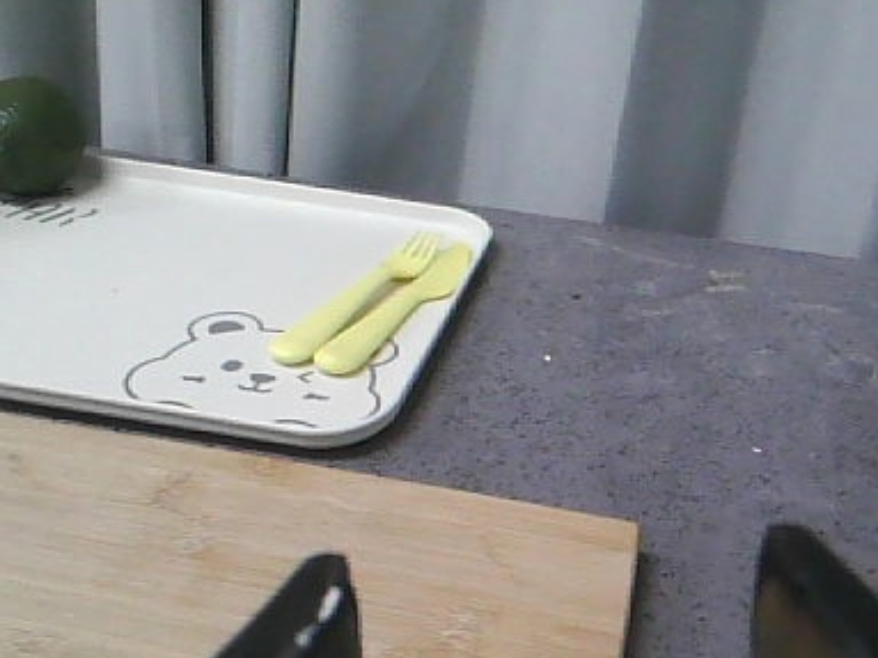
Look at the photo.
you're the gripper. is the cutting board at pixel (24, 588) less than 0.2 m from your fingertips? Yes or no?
no
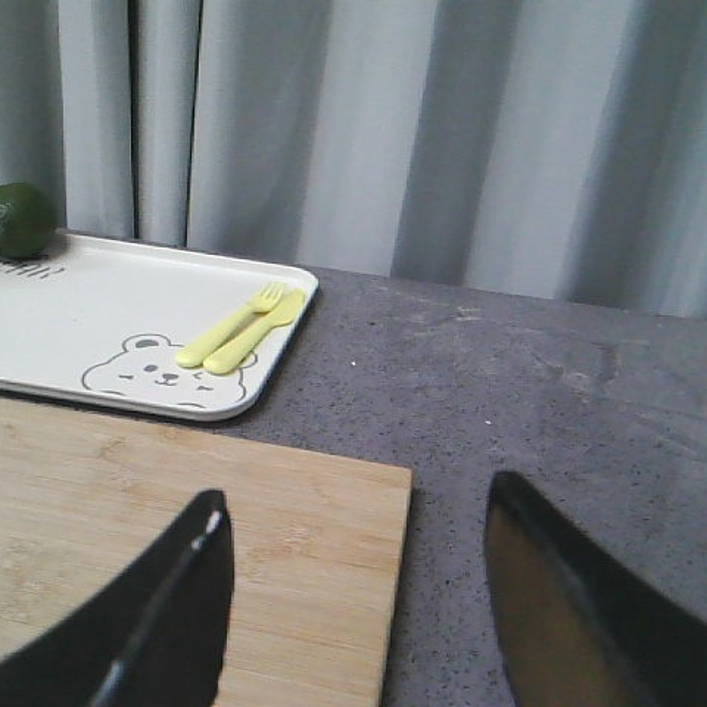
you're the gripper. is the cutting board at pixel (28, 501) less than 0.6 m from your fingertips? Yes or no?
yes
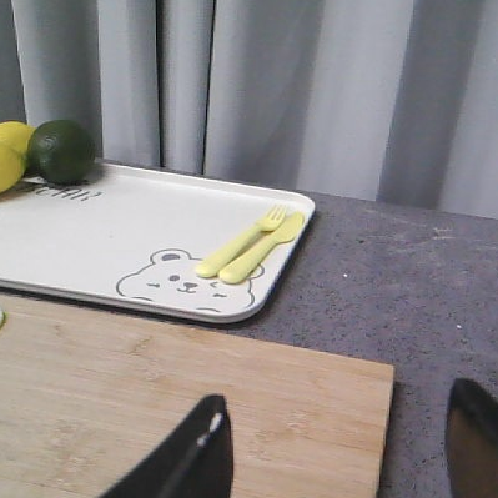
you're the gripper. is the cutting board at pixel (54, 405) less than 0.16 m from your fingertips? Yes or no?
no
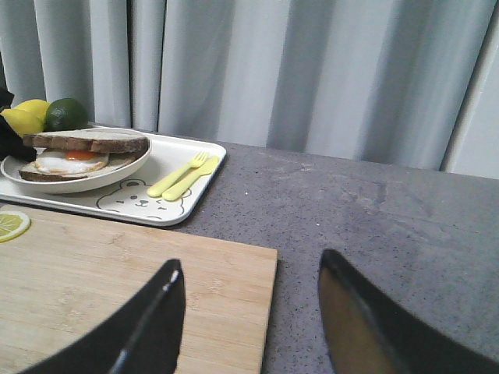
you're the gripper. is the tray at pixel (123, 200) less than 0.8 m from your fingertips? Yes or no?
yes
